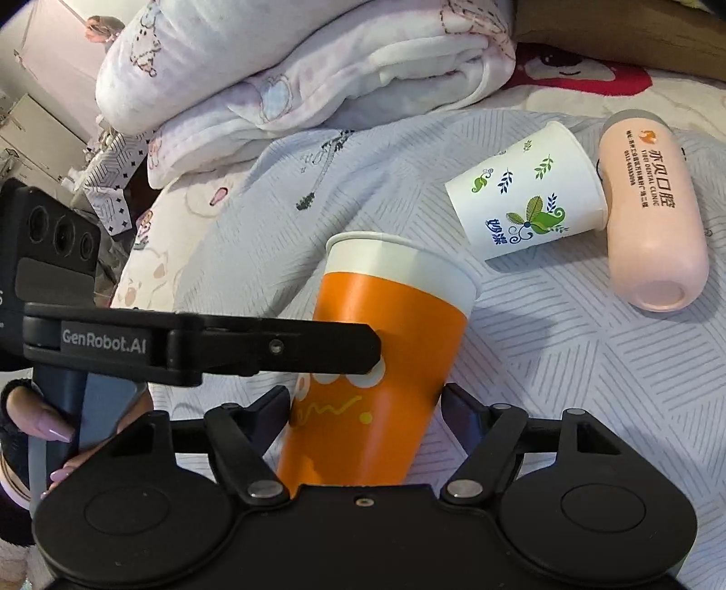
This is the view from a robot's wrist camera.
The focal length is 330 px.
The surface at [628, 264] and the surface at [576, 330]: which of them is farther from the lens? Tell me briefly.
It would be the surface at [576, 330].
Tell me the distance from the viewpoint to the surface at [551, 408]. Answer in meters. Tell me briefly.
Looks like 0.150 metres.
Give a pixel on the white leaf-print paper cup, and its distance along the optical axis in meters.
[527, 195], 0.150 metres
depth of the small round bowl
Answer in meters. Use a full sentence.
I can't tell, because I don't see any small round bowl.
